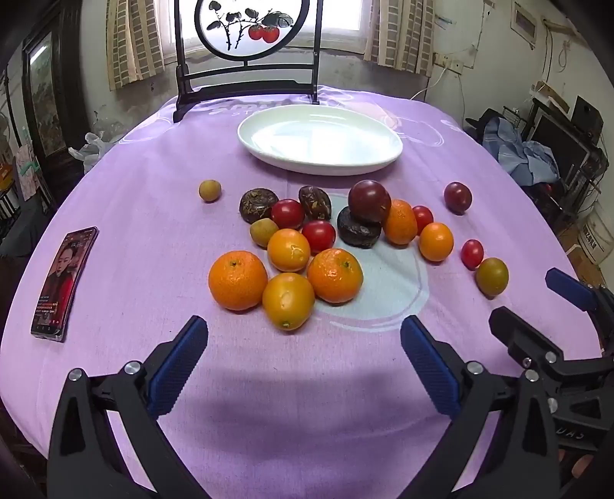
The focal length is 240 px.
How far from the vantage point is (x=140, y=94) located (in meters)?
0.856

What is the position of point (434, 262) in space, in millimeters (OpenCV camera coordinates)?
(135, 10, 216)

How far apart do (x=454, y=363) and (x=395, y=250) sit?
16.8cm

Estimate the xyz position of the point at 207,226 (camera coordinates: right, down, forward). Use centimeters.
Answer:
(-10.1, -2.7, 23.3)

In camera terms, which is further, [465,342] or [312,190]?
[312,190]

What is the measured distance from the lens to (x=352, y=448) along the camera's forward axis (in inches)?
4.47

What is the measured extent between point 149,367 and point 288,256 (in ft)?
0.428

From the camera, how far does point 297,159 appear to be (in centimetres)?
25.1

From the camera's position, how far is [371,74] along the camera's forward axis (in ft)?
2.987

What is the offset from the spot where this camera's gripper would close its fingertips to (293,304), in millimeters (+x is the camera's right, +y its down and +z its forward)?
(-6, -1, 22)

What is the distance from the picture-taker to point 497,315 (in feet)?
0.310

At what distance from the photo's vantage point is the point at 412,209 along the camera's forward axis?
20.9 cm

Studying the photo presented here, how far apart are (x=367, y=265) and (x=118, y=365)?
23.9 centimetres

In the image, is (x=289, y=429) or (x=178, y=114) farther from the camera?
(x=178, y=114)

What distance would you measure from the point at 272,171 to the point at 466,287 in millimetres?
269

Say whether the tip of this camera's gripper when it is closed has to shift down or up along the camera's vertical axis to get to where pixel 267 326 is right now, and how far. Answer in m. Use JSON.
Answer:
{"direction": "down", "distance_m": 0.021}

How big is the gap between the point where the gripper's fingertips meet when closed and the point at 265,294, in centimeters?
4.0

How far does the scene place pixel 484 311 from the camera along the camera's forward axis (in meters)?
0.178

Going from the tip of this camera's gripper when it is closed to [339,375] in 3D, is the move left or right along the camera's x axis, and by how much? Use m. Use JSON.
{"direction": "right", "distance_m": 0.025}

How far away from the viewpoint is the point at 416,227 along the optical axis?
8.23 inches

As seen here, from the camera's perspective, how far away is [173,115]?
1.477ft

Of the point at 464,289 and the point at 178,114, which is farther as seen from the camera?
the point at 178,114

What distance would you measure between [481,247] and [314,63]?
520 millimetres

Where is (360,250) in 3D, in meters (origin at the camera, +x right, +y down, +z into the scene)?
(0.055, -0.002, 0.220)

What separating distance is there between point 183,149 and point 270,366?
36.7 cm

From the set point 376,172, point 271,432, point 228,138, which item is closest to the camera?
point 271,432

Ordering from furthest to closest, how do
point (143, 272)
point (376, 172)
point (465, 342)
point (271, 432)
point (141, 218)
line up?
point (376, 172), point (141, 218), point (143, 272), point (465, 342), point (271, 432)
